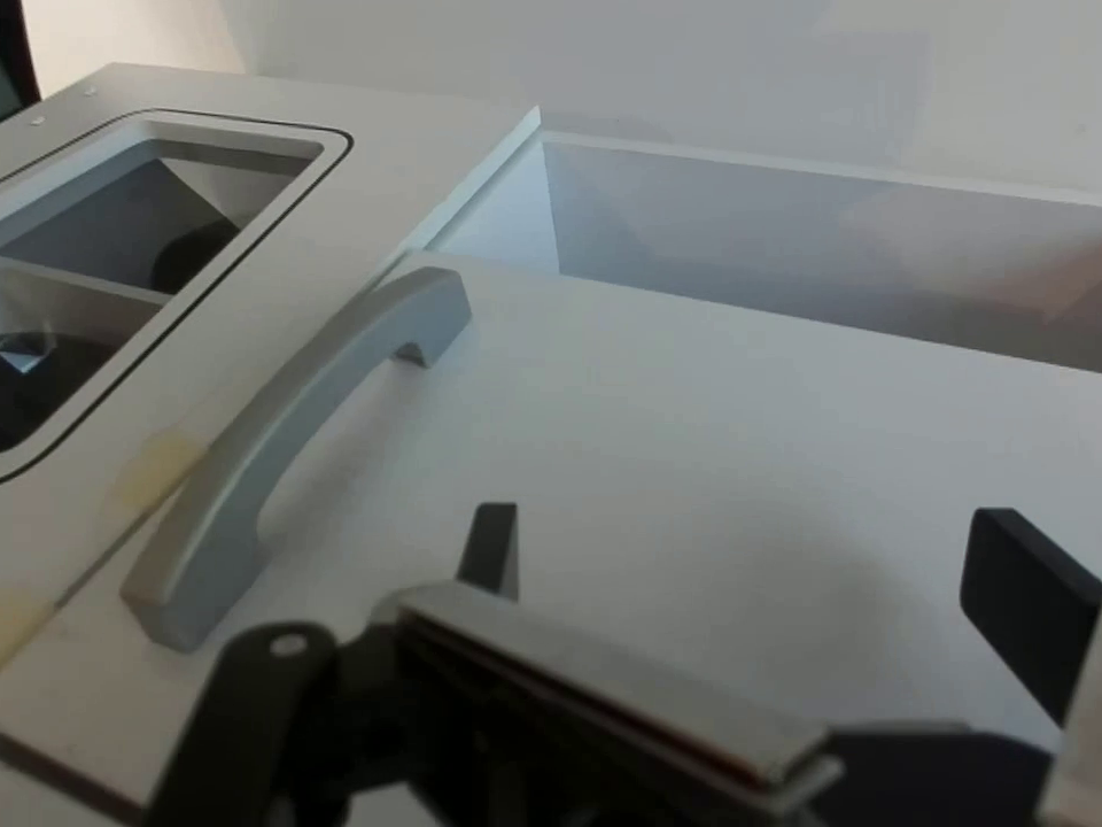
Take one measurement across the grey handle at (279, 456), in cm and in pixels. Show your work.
Physical size ≈ 12.0 cm
Endpoints: (140, 624), (436, 268)
Size in pixels = √((436 - 140)² + (624 - 268)²) = 463 px
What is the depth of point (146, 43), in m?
0.514
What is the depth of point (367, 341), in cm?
22.5
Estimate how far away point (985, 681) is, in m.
0.168
